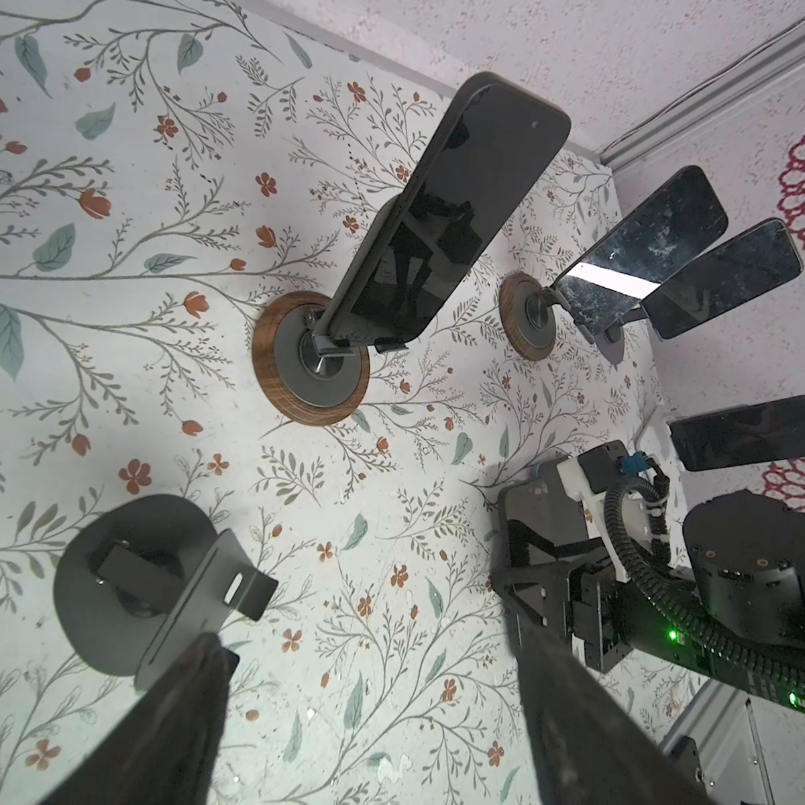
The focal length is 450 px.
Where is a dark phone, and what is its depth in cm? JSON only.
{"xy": [500, 135], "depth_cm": 19.1}
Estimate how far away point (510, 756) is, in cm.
37.8
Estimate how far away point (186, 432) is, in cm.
27.2
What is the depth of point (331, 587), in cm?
30.9
